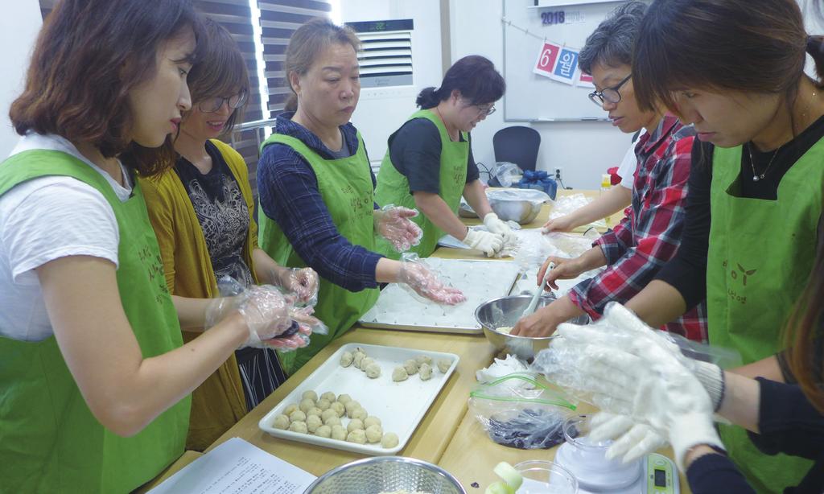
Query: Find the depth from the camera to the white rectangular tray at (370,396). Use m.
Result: 1.34
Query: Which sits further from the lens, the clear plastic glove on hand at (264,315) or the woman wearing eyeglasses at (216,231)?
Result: woman wearing eyeglasses
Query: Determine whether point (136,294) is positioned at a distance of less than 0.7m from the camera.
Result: no
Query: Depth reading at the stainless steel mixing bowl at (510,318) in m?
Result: 1.61
